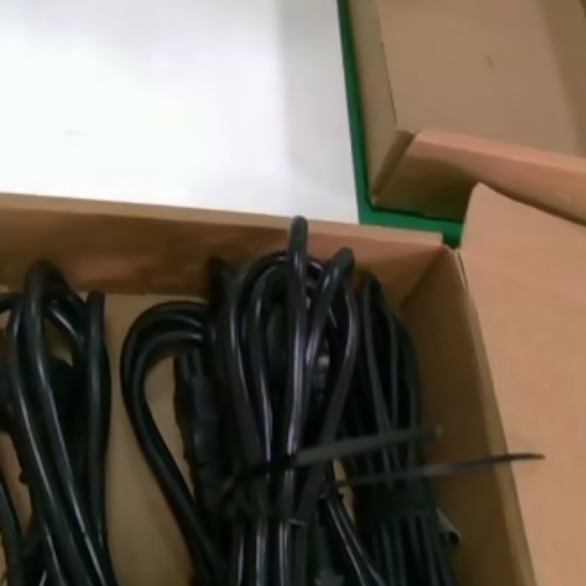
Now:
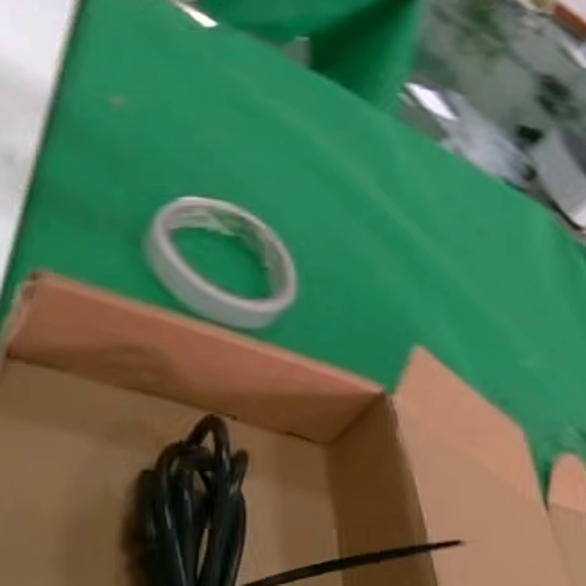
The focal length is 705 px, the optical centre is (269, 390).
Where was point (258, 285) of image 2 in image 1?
out of view
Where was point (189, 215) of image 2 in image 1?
out of view
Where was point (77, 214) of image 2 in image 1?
out of view
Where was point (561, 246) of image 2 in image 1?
out of view
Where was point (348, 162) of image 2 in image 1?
out of view
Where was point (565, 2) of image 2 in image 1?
out of view
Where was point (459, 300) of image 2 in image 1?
out of view
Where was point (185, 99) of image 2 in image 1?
out of view
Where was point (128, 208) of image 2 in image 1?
out of view
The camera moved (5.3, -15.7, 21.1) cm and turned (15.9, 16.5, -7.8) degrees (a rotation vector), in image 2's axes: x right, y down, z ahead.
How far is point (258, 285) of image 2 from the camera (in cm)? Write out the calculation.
Match in image 1: out of view, so can't triangulate
Depth: about 43.0 cm
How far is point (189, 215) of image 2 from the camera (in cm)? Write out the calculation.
Match in image 1: out of view, so can't triangulate
Depth: about 42.0 cm
